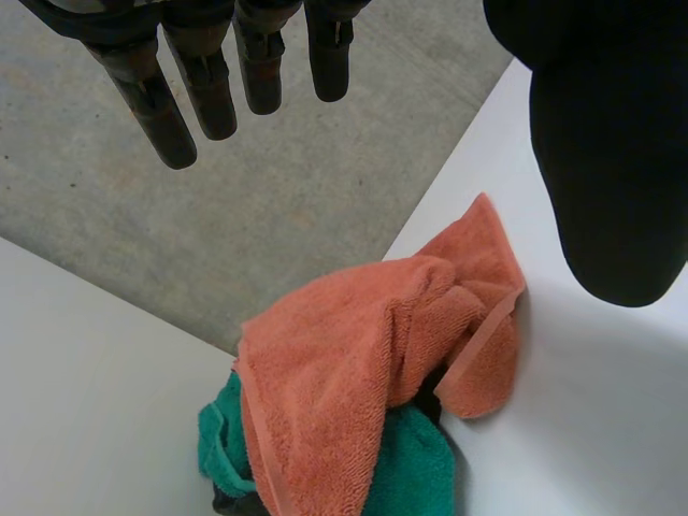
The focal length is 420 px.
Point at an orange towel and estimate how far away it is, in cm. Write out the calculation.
Pixel: (355, 371)
Edges: (248, 443), (513, 307)
Size in the image = sqrt((513 - 248)^2 + (443 - 307)^2) = 298 px
Actual size: about 21.2 cm
Distance = focal length * actual size / size in the image = 420 * 21.2 / 298 = 29.9 cm
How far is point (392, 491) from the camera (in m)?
0.261
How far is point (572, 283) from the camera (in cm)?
29.0
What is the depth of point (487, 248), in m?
0.399
